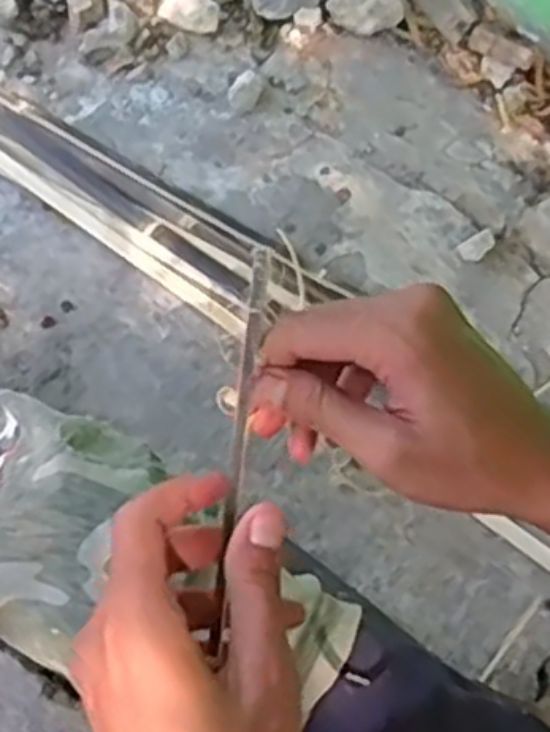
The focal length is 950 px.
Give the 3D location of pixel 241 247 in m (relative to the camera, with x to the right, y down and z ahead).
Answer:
(-0.041, -0.142, 1.147)

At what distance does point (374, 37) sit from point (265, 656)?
117.7cm

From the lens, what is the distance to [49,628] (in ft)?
1.684

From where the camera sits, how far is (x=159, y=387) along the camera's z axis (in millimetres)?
1079

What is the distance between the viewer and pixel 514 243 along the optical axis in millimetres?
1198

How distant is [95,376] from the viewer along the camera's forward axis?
1078 millimetres

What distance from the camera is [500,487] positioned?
38.6cm

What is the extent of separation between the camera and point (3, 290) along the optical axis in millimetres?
1130

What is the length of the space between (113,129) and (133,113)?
0.041 meters

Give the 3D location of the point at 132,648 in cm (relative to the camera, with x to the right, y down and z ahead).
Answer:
(-4.9, 9.6, 32.1)

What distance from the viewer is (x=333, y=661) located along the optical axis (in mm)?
518

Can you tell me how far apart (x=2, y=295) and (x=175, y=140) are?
1.047 feet

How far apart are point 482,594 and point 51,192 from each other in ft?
2.295

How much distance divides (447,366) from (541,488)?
6.7cm

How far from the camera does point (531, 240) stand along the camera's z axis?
46.92 inches

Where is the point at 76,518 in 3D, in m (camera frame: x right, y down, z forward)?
(-0.106, 0.082, 0.502)

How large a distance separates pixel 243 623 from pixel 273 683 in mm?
24

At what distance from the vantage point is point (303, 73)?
1.331 meters
